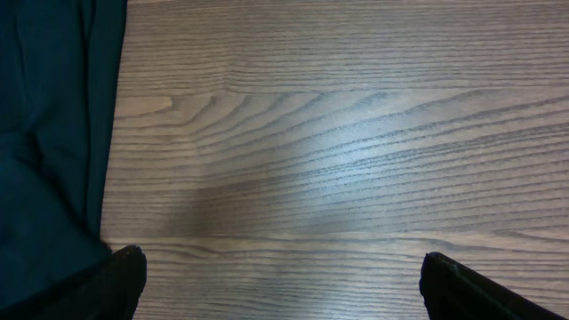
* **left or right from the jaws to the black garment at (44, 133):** Left.
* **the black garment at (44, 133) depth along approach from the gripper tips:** 0.154 m.
